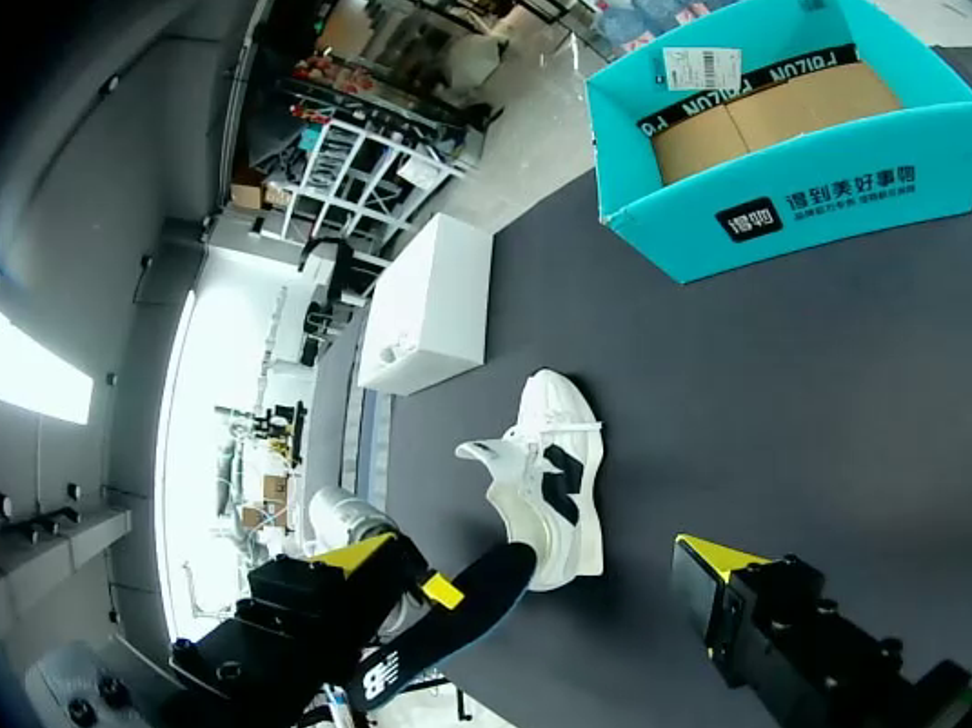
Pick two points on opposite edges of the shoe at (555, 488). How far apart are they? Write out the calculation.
True size ≈ 22.0 cm
Edges: (518, 419), (600, 571)
Size in pixels = √((600 − 518)² + (571 − 419)²) = 173 px
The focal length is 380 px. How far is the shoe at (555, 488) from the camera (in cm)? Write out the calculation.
Depth = focal length × true size ÷ size in pixels = 380 × 22.0 ÷ 173 = 48.3 cm
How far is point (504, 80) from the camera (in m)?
3.033
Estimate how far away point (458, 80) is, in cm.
338.4
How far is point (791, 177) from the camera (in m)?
0.220
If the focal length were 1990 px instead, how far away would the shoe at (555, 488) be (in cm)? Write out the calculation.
Depth = focal length × true size ÷ size in pixels = 1990 × 22.0 ÷ 173 = 253.1 cm
